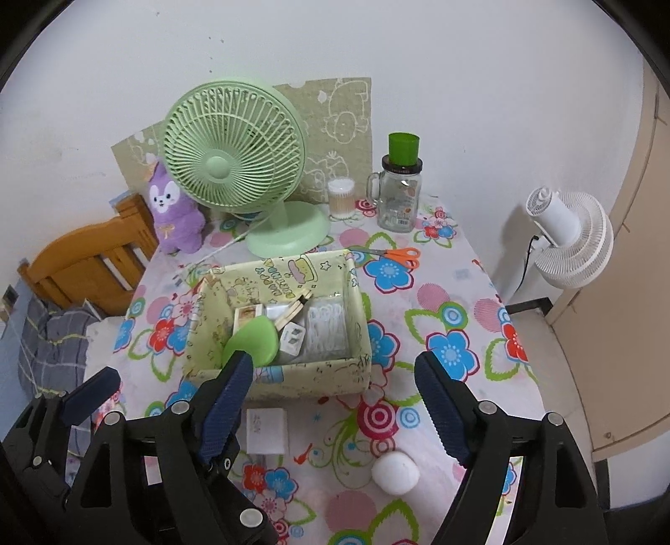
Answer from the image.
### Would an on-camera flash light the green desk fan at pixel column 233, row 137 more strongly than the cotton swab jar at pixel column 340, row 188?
yes

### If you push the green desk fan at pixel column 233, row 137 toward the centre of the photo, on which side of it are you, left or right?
left

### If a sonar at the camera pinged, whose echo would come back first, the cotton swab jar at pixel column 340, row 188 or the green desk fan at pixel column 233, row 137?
the green desk fan

